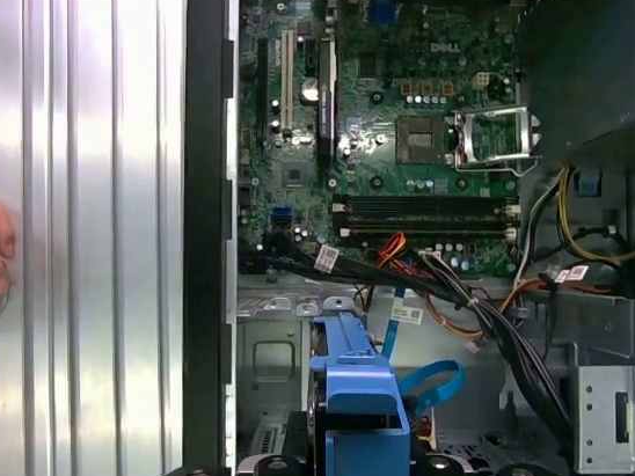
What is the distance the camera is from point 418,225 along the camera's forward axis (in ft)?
1.294

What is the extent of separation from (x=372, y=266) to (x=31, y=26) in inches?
15.00

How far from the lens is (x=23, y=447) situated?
1.319 feet

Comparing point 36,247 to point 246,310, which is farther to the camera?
point 36,247

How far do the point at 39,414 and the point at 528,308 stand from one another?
43.5 cm

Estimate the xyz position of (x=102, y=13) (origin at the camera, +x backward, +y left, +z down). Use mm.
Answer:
(-426, 197, -205)

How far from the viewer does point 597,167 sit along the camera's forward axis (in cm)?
40.2

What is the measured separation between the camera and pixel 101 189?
1.368 ft

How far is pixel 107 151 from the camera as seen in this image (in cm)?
41.9

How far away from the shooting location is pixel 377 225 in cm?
39.2

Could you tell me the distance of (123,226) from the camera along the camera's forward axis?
41.6 centimetres

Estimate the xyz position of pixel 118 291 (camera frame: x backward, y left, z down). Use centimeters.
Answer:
(-41.2, 17.9, 4.8)

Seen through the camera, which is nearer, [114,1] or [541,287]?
[541,287]

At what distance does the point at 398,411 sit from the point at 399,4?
0.372m

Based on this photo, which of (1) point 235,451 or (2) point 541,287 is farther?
(2) point 541,287

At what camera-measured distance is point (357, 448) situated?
0.110 m

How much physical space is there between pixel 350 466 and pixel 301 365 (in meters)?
0.304
